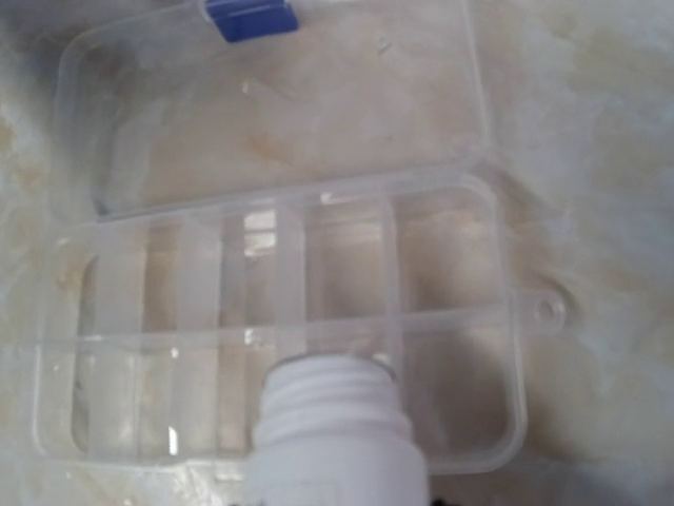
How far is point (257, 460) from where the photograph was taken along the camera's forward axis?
0.086m

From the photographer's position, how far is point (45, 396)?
153mm

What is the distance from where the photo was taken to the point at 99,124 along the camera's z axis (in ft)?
0.594

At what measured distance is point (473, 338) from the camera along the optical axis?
0.414 feet

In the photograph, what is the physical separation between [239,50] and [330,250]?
81 millimetres

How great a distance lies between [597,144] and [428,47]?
58 millimetres

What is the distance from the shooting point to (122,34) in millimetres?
193

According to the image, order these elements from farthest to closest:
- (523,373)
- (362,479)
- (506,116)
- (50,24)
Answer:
(50,24), (506,116), (523,373), (362,479)

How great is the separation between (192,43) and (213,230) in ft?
0.244

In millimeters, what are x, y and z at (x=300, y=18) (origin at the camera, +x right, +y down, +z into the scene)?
(-10, -79, 171)

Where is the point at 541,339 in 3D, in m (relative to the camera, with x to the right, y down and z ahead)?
(0.050, 0.021, 0.122)

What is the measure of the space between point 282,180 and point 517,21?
8.6cm

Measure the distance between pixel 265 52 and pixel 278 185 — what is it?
5.0cm

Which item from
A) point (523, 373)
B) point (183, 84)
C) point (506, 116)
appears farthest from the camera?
point (183, 84)

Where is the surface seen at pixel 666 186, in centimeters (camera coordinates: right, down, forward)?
(8.6, -1.7, 12.4)

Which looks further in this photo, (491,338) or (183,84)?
(183,84)

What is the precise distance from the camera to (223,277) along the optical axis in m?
0.149

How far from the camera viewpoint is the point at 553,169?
13.3 cm

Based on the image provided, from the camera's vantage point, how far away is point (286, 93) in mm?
163

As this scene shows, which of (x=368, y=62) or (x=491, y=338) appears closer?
(x=491, y=338)

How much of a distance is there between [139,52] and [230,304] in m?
0.108

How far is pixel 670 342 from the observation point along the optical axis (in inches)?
4.46

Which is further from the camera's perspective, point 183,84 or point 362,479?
point 183,84
